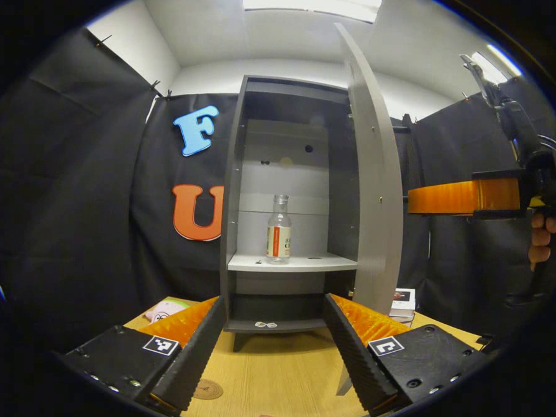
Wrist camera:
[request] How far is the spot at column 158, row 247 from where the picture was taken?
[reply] 0.822 m
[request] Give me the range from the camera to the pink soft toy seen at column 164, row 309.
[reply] 0.496 m
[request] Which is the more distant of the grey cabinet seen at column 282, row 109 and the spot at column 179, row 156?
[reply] The spot at column 179, row 156
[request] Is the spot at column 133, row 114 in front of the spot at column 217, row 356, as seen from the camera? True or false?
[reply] False
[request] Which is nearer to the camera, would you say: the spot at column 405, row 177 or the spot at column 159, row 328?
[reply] The spot at column 159, row 328
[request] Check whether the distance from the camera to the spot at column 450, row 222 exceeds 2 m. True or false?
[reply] False
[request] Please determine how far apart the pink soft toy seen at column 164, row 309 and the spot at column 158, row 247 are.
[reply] 0.418 m
